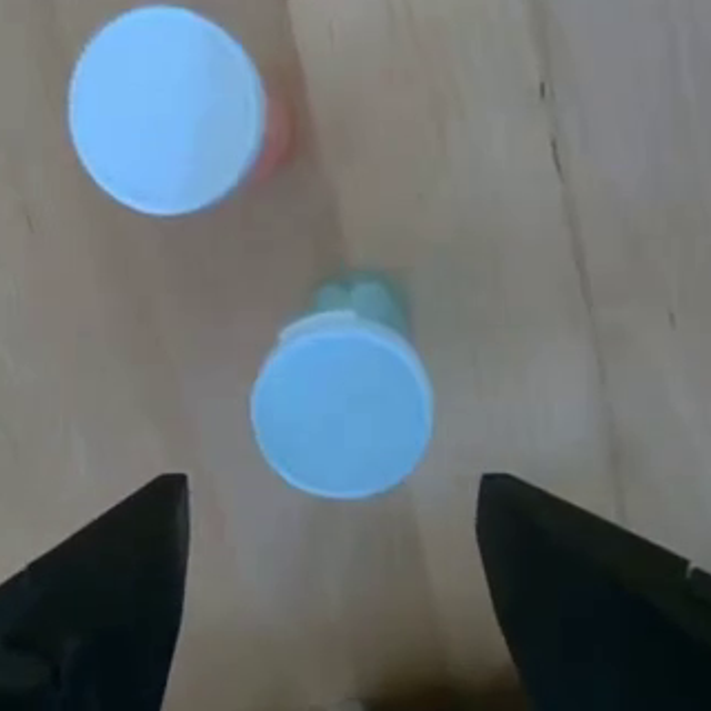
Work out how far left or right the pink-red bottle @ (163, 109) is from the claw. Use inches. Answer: Roughly 1.0 inches left.
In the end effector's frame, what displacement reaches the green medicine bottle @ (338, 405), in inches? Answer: Looks like 0.1 inches left, 0.7 inches up and 0.1 inches back.
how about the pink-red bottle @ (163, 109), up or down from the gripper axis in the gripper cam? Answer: Go up.
